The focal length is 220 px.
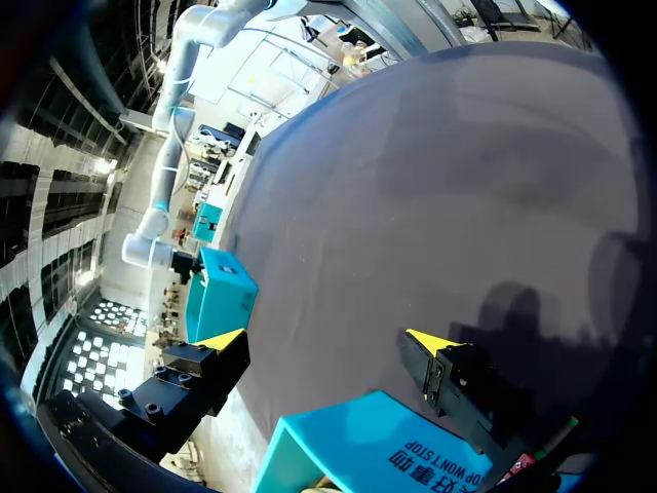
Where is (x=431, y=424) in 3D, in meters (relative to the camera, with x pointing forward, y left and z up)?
(0.156, -0.113, -0.186)

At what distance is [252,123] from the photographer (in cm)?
350.3

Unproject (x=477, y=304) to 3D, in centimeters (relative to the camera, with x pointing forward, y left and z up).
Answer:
(17.6, -15.2, -5.3)

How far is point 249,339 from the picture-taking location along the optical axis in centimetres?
51.5

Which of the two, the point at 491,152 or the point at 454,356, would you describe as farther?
the point at 491,152

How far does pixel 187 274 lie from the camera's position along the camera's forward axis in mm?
661

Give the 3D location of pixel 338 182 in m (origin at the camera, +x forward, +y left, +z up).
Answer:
(0.407, -0.023, 0.134)

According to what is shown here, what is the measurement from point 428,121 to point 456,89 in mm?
91

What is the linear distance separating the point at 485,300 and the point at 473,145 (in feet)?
0.64

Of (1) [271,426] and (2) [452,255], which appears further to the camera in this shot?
(1) [271,426]

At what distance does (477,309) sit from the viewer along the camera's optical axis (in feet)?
0.57

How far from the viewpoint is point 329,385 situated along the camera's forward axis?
28.6 cm

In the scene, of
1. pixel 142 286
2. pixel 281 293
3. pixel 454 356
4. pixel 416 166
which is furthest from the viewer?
pixel 142 286

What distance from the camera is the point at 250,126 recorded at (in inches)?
138.78

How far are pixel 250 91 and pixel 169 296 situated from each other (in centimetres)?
718.6

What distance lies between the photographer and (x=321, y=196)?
437 mm

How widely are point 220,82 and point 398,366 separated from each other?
233.0 cm

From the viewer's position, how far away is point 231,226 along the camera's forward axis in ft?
3.15

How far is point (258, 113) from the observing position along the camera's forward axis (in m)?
3.47

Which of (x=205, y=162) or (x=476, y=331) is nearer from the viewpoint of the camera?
(x=476, y=331)

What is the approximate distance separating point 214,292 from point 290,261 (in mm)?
211

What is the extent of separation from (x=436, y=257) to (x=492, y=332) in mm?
107

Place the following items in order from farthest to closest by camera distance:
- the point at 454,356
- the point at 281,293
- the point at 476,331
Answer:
the point at 281,293 → the point at 476,331 → the point at 454,356
